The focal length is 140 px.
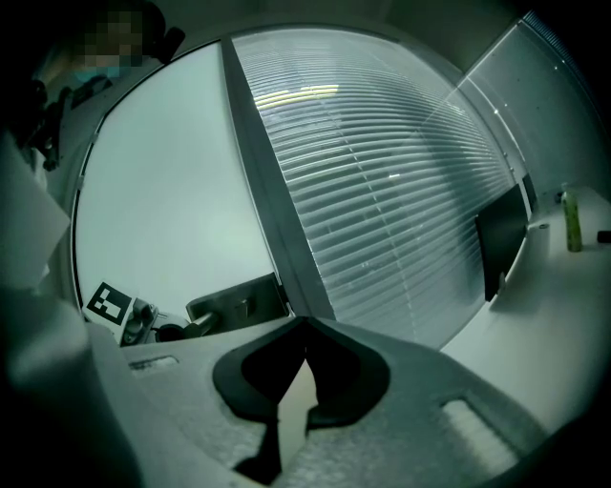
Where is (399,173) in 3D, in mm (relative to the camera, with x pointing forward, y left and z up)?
(246, -185, 139)

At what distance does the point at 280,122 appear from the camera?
23.3cm

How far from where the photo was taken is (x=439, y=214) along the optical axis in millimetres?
247

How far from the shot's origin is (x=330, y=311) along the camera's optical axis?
0.21m

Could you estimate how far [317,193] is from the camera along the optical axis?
22.9cm

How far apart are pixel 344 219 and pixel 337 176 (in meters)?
0.08

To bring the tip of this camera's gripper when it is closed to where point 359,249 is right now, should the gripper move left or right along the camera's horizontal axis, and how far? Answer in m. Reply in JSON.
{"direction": "right", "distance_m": 0.092}

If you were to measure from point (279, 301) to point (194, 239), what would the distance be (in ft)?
0.62

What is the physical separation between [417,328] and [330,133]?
1.400 ft

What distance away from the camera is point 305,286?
0.683 ft

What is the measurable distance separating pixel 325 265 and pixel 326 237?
0.04 metres

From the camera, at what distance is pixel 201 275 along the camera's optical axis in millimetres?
219

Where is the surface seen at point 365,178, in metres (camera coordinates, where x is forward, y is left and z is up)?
(0.238, -0.104, 0.116)

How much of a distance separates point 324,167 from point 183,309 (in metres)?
0.37

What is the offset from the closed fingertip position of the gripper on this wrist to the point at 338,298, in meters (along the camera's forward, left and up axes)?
(0.112, -0.056, -0.036)

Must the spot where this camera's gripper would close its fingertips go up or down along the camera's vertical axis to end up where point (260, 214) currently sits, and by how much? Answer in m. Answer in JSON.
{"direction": "up", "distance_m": 0.095}

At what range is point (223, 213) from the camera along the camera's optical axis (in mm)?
230

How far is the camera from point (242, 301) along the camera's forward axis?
212mm

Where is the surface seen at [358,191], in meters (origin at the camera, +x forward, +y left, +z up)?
(0.236, -0.088, 0.090)

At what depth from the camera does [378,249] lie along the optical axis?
0.756ft

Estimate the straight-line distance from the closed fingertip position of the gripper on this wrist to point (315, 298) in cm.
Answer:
10.8

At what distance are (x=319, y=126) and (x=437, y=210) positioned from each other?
0.31 metres
